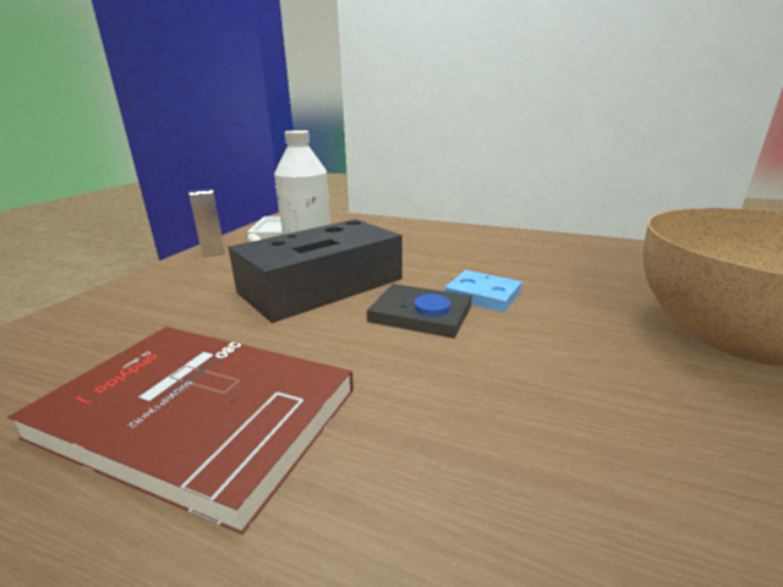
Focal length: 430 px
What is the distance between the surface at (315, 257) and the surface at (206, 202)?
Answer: 24.5 centimetres.
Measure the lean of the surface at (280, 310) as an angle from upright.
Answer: 0°.
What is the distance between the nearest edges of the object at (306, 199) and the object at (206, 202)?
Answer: 9.0 centimetres.
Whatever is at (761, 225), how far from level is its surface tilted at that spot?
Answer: 86°.
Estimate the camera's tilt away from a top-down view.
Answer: 65°.
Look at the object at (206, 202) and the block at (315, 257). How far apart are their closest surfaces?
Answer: 14.3 centimetres.
